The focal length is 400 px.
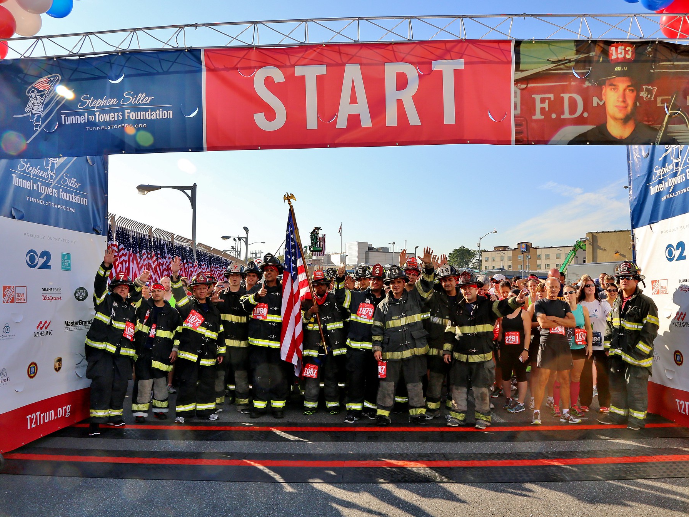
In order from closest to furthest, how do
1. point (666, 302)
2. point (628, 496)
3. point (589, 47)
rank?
1. point (628, 496)
2. point (589, 47)
3. point (666, 302)

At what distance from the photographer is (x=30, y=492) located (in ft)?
13.4

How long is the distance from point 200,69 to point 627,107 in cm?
551

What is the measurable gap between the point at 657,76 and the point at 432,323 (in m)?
4.35

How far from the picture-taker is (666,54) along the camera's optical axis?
4.98m

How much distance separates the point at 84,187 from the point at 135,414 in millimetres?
3673

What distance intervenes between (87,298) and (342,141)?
4610 mm

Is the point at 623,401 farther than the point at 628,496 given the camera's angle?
Yes

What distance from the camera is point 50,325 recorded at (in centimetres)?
557

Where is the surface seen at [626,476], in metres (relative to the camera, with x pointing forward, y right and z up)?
(4.20, 2.99, -2.30)

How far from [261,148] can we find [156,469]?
4.04 meters

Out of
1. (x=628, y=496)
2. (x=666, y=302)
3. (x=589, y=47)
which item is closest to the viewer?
(x=628, y=496)

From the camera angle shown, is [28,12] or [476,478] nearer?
[476,478]

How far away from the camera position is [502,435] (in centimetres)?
537

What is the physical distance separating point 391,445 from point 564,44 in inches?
219

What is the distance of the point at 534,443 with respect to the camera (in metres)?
5.08

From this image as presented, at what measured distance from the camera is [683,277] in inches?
225

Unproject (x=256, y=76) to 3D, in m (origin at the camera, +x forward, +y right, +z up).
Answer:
(5.26, -1.15, 2.38)

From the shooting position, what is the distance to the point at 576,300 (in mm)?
6364

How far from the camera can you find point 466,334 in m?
5.75

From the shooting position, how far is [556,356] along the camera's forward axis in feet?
19.1

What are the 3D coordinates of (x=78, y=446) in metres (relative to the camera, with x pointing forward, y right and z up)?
(5.22, -3.44, -2.43)

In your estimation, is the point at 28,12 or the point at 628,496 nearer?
the point at 628,496
